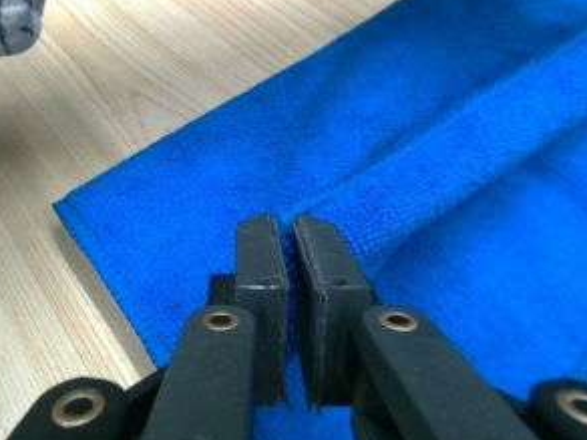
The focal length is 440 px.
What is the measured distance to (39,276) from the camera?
0.475 ft

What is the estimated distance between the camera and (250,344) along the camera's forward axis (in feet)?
0.211

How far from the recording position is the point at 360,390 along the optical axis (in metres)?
0.073

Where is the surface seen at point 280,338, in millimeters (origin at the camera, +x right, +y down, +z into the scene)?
(-2, 21, 78)

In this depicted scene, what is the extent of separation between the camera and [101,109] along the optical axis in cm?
18.9

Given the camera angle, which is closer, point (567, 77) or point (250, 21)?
point (567, 77)

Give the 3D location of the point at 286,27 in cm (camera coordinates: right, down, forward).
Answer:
(-0.4, -10.0, 22.7)

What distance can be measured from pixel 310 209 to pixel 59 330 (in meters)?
0.092

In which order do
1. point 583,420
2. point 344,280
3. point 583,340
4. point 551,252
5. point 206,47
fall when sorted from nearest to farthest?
point 583,420 → point 344,280 → point 583,340 → point 551,252 → point 206,47

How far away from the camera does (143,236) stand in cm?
13.9

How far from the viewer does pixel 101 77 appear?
0.654 ft

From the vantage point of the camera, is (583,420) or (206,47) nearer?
(583,420)

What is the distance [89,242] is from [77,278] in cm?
1.7

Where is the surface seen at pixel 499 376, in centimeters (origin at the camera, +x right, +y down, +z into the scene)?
(5.6, 4.3, 12.5)

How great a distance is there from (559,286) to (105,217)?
152mm

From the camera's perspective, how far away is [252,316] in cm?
7.1

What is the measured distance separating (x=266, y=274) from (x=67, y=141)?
14.1 centimetres

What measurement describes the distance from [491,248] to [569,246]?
3.0 centimetres

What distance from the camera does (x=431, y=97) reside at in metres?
0.199

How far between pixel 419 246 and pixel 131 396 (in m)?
0.118

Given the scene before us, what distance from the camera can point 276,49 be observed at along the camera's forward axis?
0.217m

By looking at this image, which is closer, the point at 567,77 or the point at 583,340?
the point at 583,340

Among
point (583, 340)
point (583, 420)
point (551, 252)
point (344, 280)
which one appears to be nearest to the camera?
point (583, 420)
